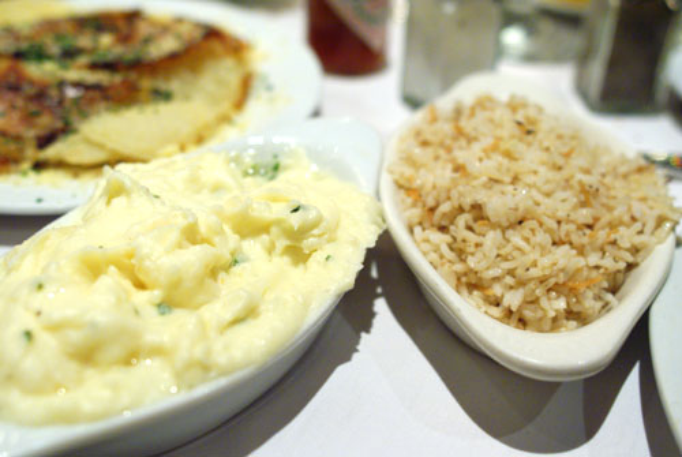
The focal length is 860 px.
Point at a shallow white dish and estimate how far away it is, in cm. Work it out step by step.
Position in the image: (499, 334)
Edge pixels: (437, 100), (587, 375)
Size in pixels = √((587 - 437)² + (375 - 100)²) = 313 px
Physical size ≈ 13.0 cm
Depth = focal length × physical size / size in pixels = 860 × 13.0 / 313 = 35.7 cm
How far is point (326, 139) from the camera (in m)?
0.451
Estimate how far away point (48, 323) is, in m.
0.319
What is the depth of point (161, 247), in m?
0.345
